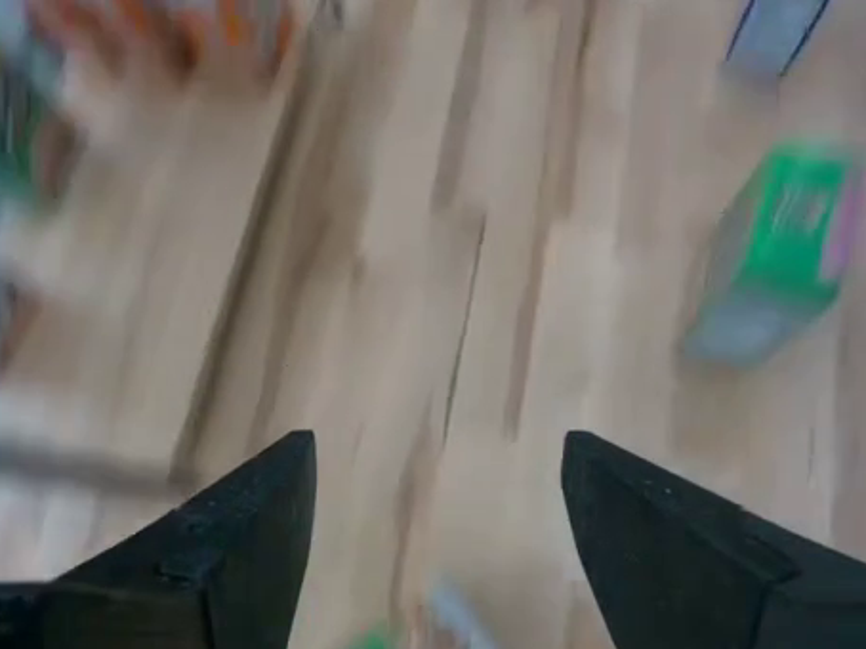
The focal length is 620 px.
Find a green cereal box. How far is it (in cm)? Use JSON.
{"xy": [784, 235], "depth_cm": 27.6}
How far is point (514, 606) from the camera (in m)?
0.358
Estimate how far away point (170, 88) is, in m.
0.472
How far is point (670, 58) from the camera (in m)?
0.455
